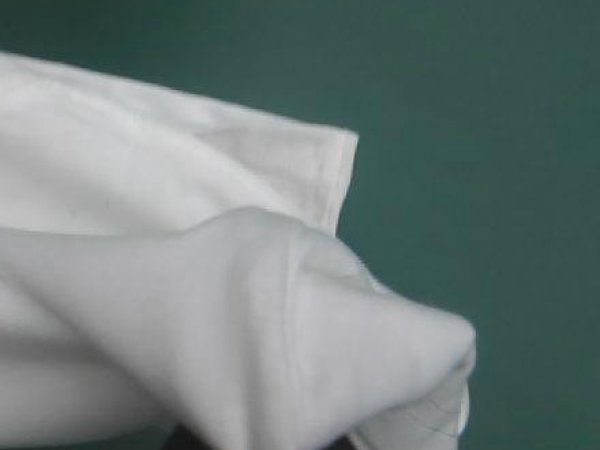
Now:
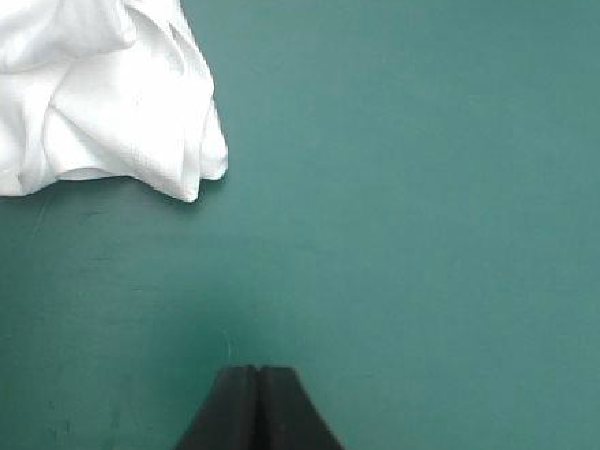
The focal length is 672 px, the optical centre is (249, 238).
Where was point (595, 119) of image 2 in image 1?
out of view
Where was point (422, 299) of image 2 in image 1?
out of view
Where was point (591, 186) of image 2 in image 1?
out of view
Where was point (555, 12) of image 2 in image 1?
out of view
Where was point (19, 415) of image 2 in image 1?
out of view
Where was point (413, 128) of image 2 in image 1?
out of view
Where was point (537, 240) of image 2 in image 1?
out of view
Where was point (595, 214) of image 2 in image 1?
out of view
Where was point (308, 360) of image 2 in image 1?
out of view
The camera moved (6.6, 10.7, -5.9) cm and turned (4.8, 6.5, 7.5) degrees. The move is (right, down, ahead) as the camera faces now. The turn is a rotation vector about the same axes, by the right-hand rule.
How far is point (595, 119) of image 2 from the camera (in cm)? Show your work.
In image 1: out of view, so can't triangulate
Estimated depth ≈ 33.1 cm
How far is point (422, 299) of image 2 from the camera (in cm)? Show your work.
In image 1: out of view, so can't triangulate
Estimated depth ≈ 31.5 cm
